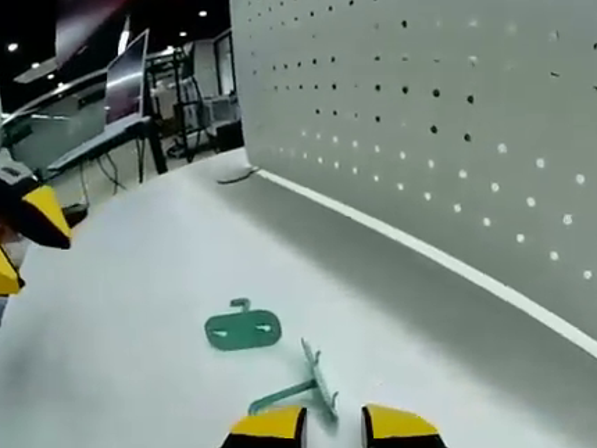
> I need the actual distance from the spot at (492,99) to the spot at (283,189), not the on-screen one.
about 10.7in
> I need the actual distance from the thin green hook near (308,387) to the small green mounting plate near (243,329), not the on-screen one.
about 1.9in
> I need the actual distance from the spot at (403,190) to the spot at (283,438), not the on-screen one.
about 7.8in
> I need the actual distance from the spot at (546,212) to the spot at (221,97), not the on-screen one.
about 212.3in
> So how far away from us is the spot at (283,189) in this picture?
about 14.6in
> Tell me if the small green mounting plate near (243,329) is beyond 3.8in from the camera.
yes
